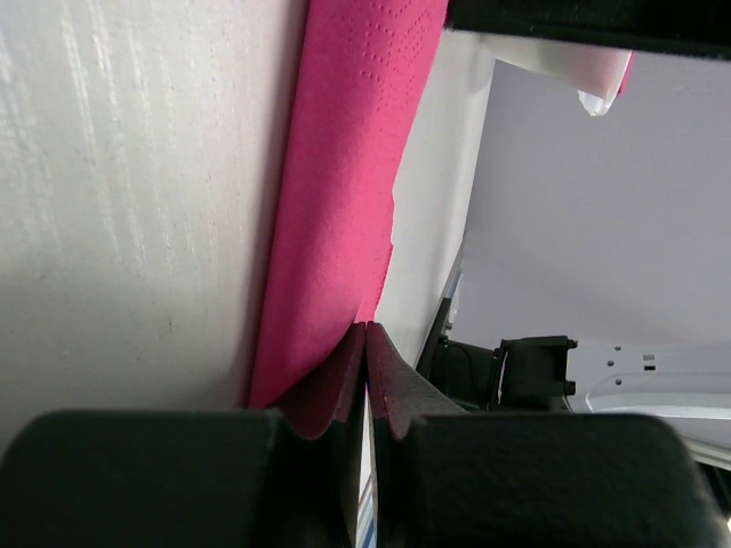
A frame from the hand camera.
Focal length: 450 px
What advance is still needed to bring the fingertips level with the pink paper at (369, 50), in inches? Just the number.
0.4
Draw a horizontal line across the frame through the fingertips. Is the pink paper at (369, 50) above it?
yes
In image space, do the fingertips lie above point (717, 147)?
no
